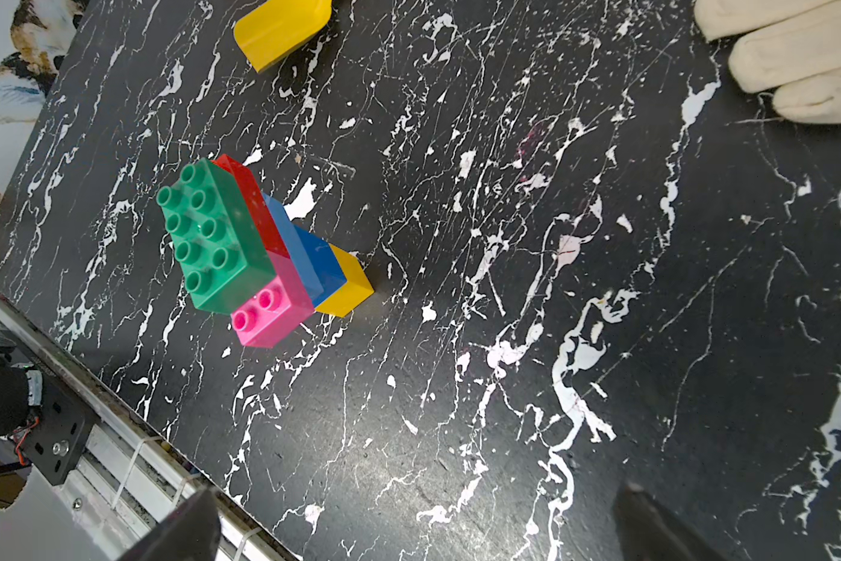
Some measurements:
Please report the up or down distance, in the wrist camera image, between the gripper's pointing line and the yellow shovel at (290,17).
a: down by 12.3 cm
b: up by 12.3 cm

b

In the approach direction, what's the distance between the fingertips and the yellow shovel at (290,17)?
a: 36.0 cm
b: 24.9 cm

a

quick check: the yellow shovel at (290,17) left or right of the tool tip
a: right
b: left

b

